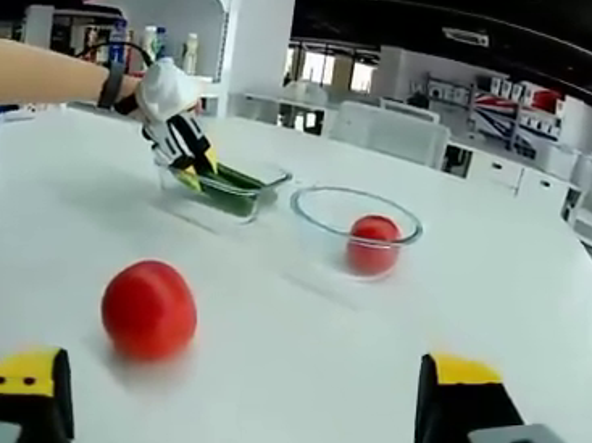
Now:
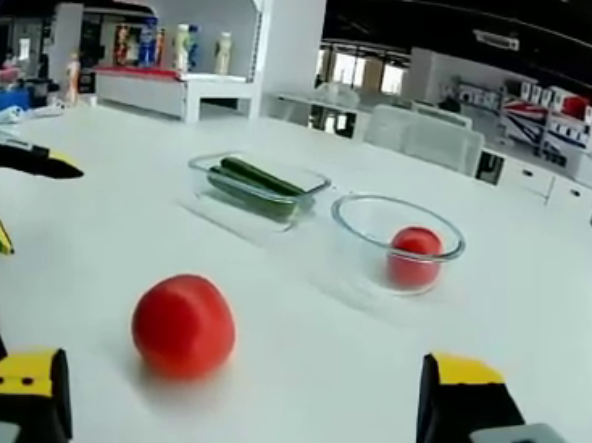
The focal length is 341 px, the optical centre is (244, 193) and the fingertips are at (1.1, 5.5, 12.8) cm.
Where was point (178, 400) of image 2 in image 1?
[144, 379]
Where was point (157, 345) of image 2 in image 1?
[124, 327]
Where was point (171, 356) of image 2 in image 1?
[138, 338]
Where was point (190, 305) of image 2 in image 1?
[155, 289]
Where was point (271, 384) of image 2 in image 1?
[233, 363]
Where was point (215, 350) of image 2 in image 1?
[178, 332]
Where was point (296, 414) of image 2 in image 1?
[256, 391]
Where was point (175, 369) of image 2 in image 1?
[141, 350]
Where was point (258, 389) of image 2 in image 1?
[221, 368]
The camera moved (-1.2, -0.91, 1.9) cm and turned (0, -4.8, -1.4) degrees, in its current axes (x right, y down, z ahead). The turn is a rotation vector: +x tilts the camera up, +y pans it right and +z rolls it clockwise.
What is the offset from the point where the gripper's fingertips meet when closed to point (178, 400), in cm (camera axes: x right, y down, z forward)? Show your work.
Match in image 1: (144, 379)
Lens distortion: too large to triangulate
Depth ≈ 20.3 cm
Right of the camera ≈ -4.6 cm
Down from the camera ≈ 14.4 cm
From the fingertips = (right, down, depth) − fingertips = (-4.6, 14.4, 20.3) − (1.1, 5.5, 12.8) = (-5.7, 8.9, 7.5) cm
Between the fingers? no
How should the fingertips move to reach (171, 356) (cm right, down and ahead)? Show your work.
Match in image 1: (138, 338)
Lens distortion: too large to triangulate
Depth ≈ 20.2 cm
Right of the camera ≈ -4.8 cm
Down from the camera ≈ 10.7 cm
From the fingertips = (right, down, depth) − fingertips = (-4.8, 10.7, 20.2) − (1.1, 5.5, 12.8) = (-5.9, 5.2, 7.4) cm
Between the fingers? no
